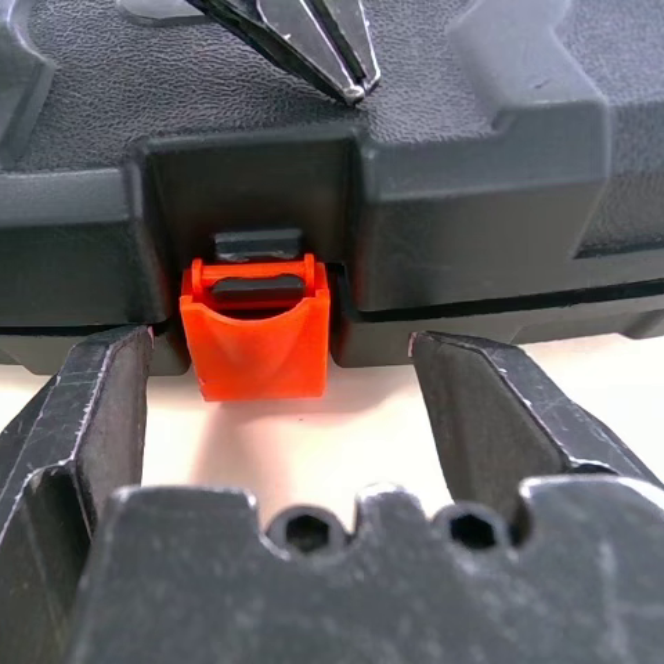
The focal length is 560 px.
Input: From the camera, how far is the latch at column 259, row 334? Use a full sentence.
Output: The camera is separated from the latch at column 259, row 334 by 10.2 cm.
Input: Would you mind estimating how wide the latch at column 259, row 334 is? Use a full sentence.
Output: To fit around the latch at column 259, row 334, the fingers should spread 2.7 cm.
